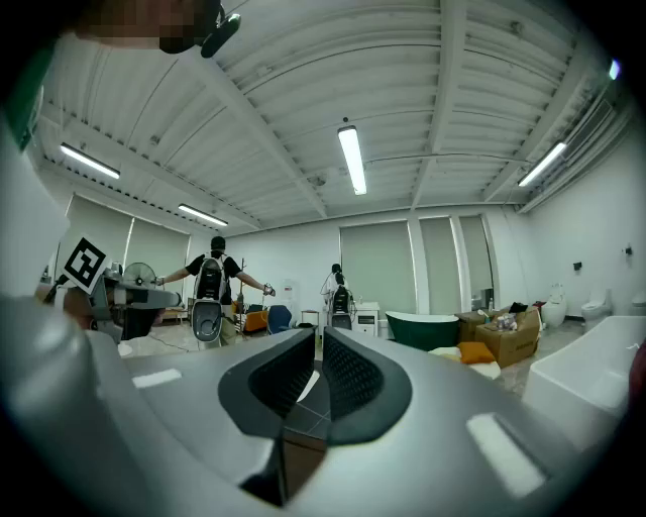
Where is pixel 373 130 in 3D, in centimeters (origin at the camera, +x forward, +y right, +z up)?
(154.4, 67.7, 151.1)

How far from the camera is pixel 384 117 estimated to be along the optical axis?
1.34 metres

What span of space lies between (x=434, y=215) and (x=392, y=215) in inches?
38.44

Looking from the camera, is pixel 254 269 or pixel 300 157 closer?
pixel 300 157

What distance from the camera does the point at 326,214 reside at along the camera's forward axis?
3448 mm

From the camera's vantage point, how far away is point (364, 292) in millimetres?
3113

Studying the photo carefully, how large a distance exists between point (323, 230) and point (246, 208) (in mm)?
1959

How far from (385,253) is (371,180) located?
155.5cm

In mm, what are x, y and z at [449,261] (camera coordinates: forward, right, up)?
(2630, 2728, -185)

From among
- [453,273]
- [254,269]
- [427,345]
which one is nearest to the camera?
[427,345]

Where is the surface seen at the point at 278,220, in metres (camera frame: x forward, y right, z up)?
(4.001, -1.118, 0.855)

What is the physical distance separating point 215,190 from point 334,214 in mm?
2629

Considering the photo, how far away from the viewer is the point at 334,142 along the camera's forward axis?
1.76m

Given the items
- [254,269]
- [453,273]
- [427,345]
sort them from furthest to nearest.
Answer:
1. [254,269]
2. [453,273]
3. [427,345]

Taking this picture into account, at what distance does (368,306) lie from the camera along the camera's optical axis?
8.510 ft

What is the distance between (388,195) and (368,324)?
100.08 inches

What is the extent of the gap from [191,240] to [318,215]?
4.05 meters

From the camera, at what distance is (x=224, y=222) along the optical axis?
3350 mm

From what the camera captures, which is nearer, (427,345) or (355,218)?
(427,345)

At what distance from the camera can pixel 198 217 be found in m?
3.72

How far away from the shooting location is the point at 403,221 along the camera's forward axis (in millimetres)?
3180

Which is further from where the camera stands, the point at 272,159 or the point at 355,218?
the point at 355,218

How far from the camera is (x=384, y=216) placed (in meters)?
3.30
